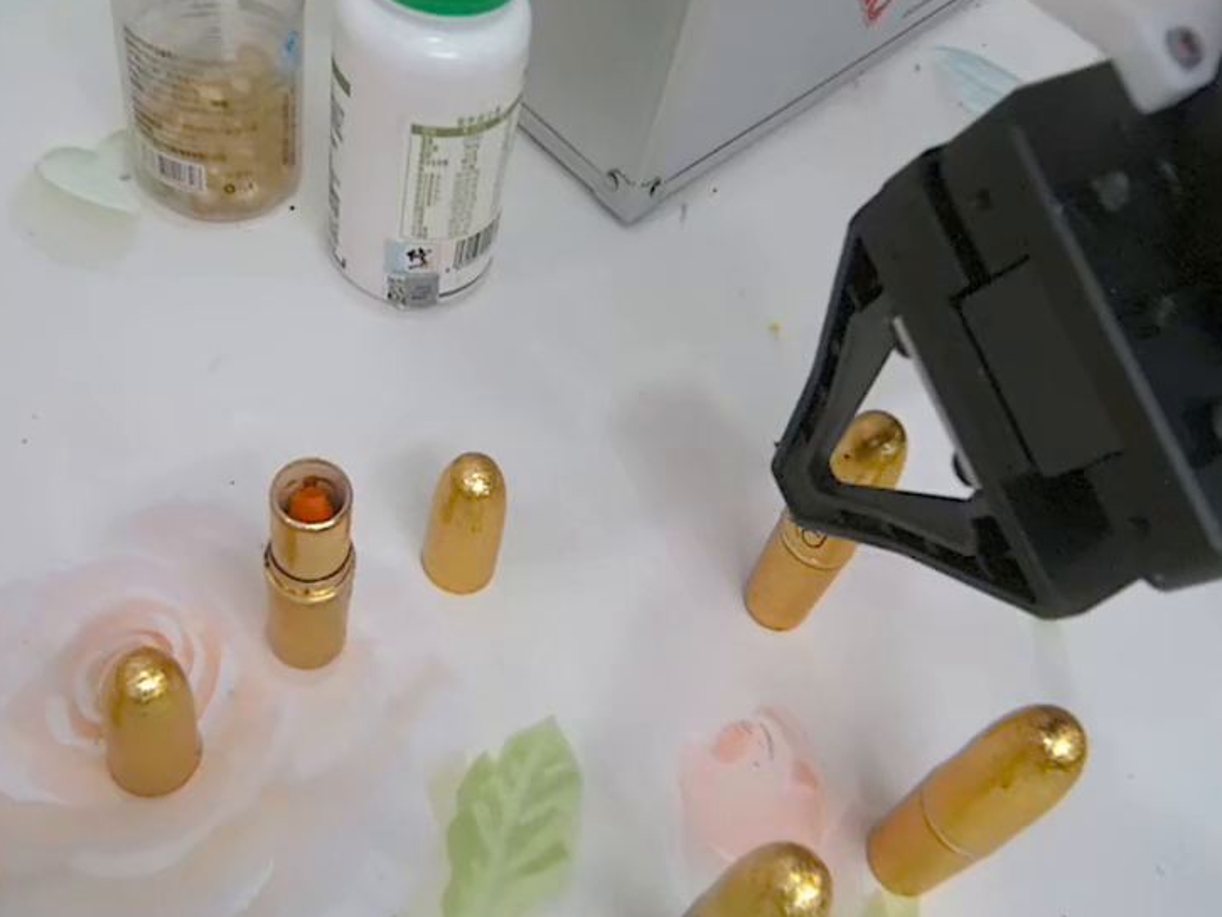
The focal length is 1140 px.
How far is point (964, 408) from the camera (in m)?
0.173
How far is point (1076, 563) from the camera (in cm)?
17.0
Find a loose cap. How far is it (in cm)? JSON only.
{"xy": [154, 722], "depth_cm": 23.2}
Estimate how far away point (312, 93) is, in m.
0.384
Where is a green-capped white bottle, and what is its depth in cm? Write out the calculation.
Location: (428, 73)
Endpoints: (329, 71), (520, 93)
Size in the image = √((520 - 329)² + (93 - 71)²) = 192 px
Real size ≈ 4.8 cm
Distance = focal length × real size / size in the image = 1140 × 4.8 / 192 = 28.5 cm
